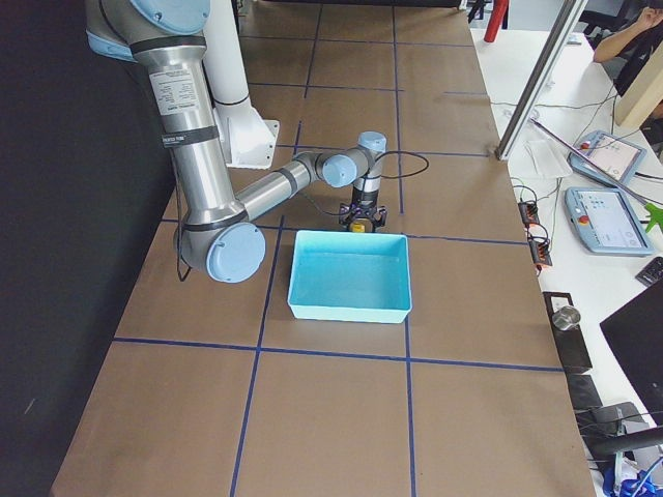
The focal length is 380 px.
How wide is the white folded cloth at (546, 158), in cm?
17.5
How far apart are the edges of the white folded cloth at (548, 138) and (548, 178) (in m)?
0.22
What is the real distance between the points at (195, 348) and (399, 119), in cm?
116.3
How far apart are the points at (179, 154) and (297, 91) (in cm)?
117.5
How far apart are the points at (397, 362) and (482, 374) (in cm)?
21.8
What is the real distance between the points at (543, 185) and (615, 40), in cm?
103.4
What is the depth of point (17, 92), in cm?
74.8
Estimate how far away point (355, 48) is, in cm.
187.9
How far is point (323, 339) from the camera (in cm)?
103.6
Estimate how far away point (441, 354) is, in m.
1.01
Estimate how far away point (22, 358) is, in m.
0.84
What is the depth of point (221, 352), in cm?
101.9
